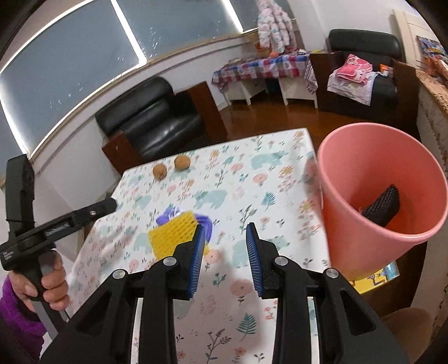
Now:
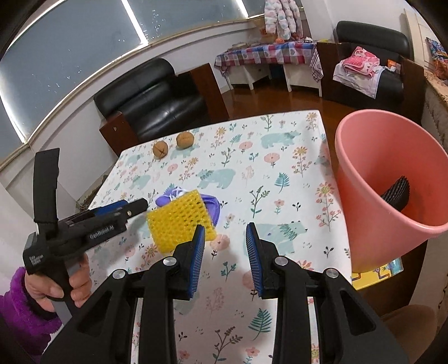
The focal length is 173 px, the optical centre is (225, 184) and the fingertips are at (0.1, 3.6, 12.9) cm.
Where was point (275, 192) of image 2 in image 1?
[261, 210]
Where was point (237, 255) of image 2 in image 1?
[227, 266]
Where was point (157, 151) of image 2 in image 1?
[157, 172]
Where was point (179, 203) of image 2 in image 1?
[176, 223]
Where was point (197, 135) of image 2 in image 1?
[193, 157]
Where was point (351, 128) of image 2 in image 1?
[335, 145]
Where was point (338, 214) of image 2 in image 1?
[318, 229]
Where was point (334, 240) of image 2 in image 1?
[313, 253]
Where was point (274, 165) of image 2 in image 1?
[262, 185]
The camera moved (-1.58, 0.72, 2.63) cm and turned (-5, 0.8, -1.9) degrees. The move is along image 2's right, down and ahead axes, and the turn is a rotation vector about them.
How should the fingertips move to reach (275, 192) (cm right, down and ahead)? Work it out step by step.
Match in image 1: (261, 210)
Lens distortion: small
With the camera's turn undone = (261, 210) rotated by (5, -0.8, 1.9) degrees = (258, 196)
Parallax in x = 258 - 275 = -17 px
Pixels from centre = 258 - 225 = 33 px
Depth = (focal length * move right - pixels from centre * move ahead) / parallax = (173 * (-1.58) - 33 * 2.63) / (-17) = (-273.34 - 86.79) / (-17) = -360.13 / (-17) = 21.2 cm
Right of the camera ~ 6.3 cm
Down from the camera ~ 1.0 cm
From the fingertips = (right, down, depth) - fingertips = (6.3, 1.0, 21.2) - (0.1, 3.6, 12.9) = (6.2, -2.6, 8.3) cm
Would the fingertips close on that exact spot? no
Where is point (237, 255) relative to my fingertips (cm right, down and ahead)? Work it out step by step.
Match in image 1: (227, 266)
Lens distortion: small
With the camera's turn undone = (227, 266) rotated by (5, -0.8, 1.9) degrees = (222, 248)
Parallax in x = 222 - 237 = -15 px
Pixels from centre = 222 - 225 = -3 px
Depth = (focal length * move right - pixels from centre * move ahead) / parallax = (173 * (-1.58) - (-3) * 2.63) / (-15) = (-273.34 - (-7.89)) / (-15) = -265.45 / (-15) = 17.7 cm
Right of the camera ~ 1.4 cm
Down from the camera ~ 7.7 cm
From the fingertips = (right, down, depth) - fingertips = (1.4, 7.7, 17.7) - (0.1, 3.6, 12.9) = (1.3, 4.1, 4.8) cm
Would the fingertips close on that exact spot? no
